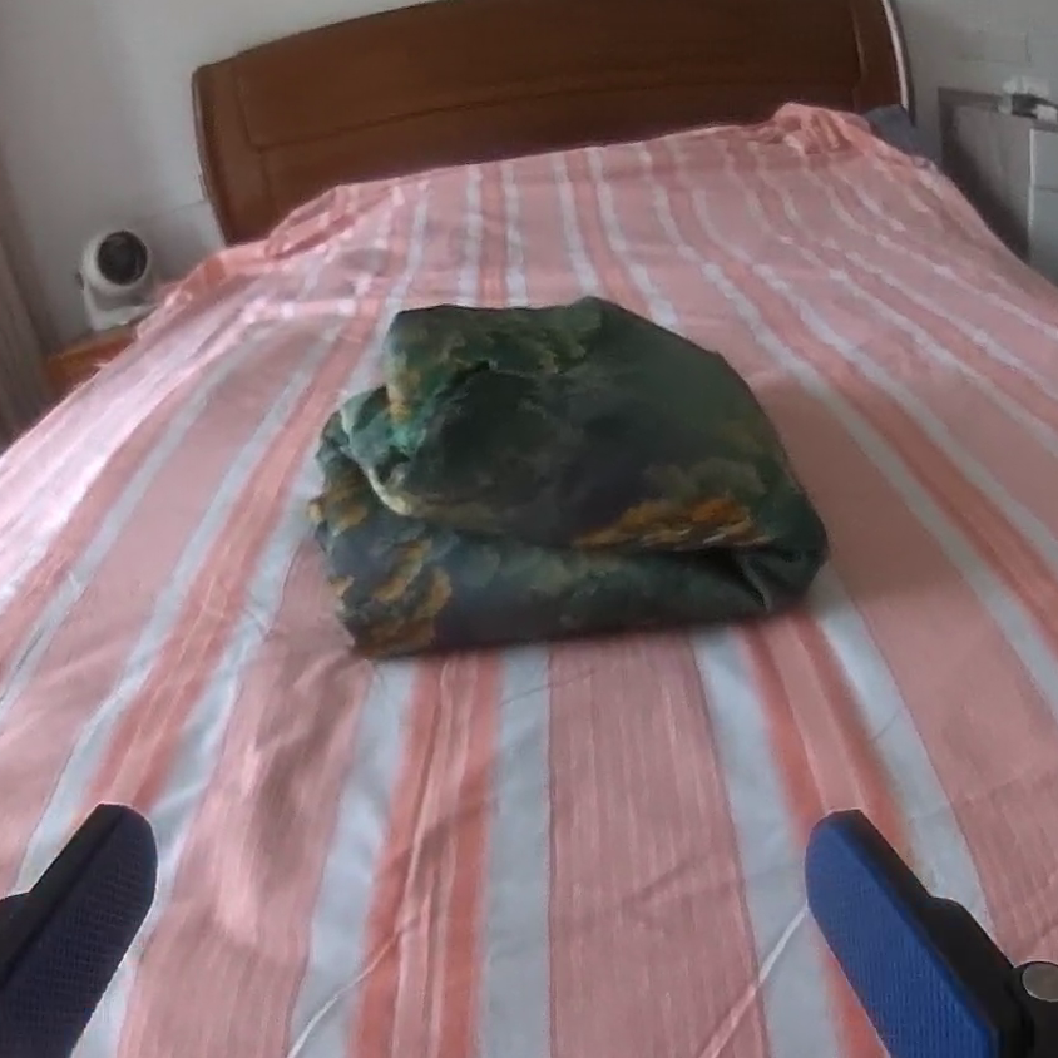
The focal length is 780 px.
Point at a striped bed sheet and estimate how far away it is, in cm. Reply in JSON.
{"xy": [481, 960], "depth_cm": 28.0}
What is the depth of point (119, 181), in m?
1.890
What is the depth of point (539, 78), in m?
1.588
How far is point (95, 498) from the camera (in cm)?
69.0
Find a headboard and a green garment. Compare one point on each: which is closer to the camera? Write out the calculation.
Headboard: pixel (586, 60), depth: about 154.8 cm
Green garment: pixel (537, 474), depth: about 38.4 cm
Comparison: 38.4 < 154.8
Closer to the camera: green garment
